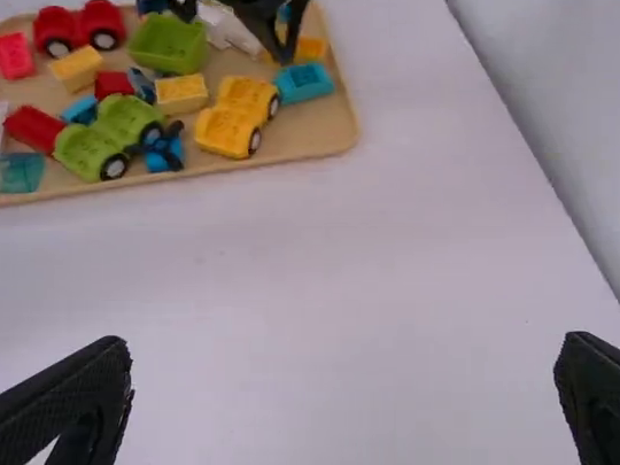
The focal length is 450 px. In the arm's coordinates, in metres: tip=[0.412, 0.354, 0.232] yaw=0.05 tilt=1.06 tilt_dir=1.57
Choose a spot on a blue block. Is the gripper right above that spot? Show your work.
Blue block: pixel (300, 83)
Going straight down, the gripper lands at: (318, 459)
Gap right in the picture ≈ -0.031 m
Gap up in the picture ≈ 0.348 m
Picture right, in the arm's axes = (cos(yaw), sin(yaw)) = (cos(0.05), sin(0.05)) = (0.999, 0.050)
Picture up, in the arm's axes = (-sin(yaw), cos(yaw)) = (-0.050, 0.999)
Move = gap right * picture right + gap up * picture up = -0.031 * (0.999, 0.050) + 0.348 * (-0.050, 0.999) = (-0.048, 0.346) m
Goal = tip + move = (0.412, 0.354) + (-0.048, 0.346) = (0.364, 0.700) m
Length of the move = sqrt((-0.048)^2 + 0.346^2) = 0.349 m
Lined up (within 0.02 m)? 0.349 >= 0.02, so no
